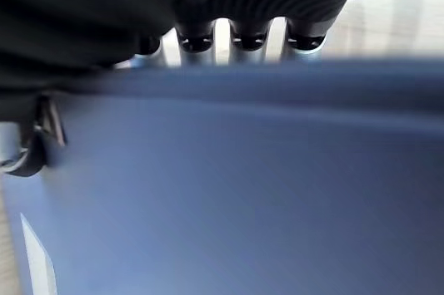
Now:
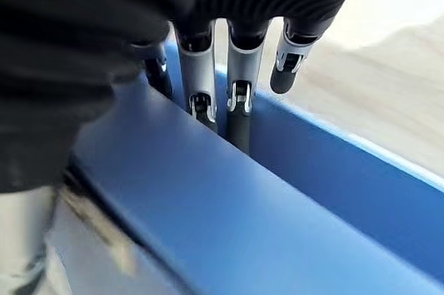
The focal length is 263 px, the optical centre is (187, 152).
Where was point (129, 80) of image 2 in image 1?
on the gripper
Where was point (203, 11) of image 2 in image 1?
on the gripper
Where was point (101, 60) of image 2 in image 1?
on the gripper
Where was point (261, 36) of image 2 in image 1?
on the gripper
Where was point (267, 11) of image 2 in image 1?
on the gripper
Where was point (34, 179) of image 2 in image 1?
on the gripper
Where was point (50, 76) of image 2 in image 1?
on the gripper
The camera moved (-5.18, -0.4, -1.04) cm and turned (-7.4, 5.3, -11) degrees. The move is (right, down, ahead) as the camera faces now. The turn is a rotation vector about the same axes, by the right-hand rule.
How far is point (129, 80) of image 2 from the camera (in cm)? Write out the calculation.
Same point in image 1: it moves with the camera, so can't triangulate
Depth by eye: about 6.5 cm
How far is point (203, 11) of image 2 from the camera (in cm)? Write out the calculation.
Same point in image 1: it moves with the camera, so can't triangulate
Depth by eye: about 8.0 cm
